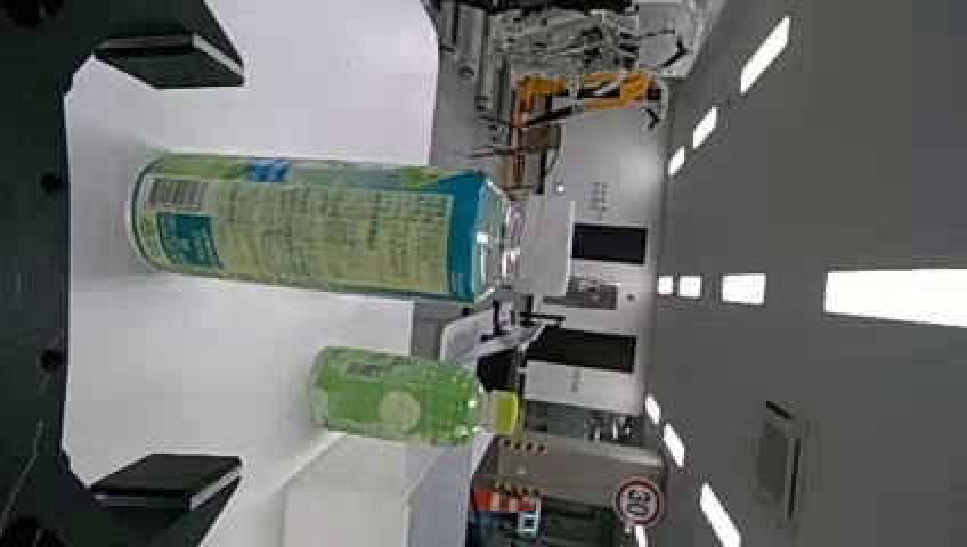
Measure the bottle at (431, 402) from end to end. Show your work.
True size ≈ 15.8 cm
Endpoints: (308, 384), (518, 416)
Apparent size = √((518 - 308)² + (416 - 384)²) = 212 px
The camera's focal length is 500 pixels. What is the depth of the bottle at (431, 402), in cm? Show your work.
Depth = focal length × true size / apparent size = 500 × 15.8 / 212 = 37.3 cm
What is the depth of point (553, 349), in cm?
882.7
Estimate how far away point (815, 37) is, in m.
4.05
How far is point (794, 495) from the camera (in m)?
3.55
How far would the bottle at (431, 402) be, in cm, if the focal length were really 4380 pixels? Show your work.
Depth = focal length × true size / apparent size = 4380 × 15.8 / 212 = 326.4 cm
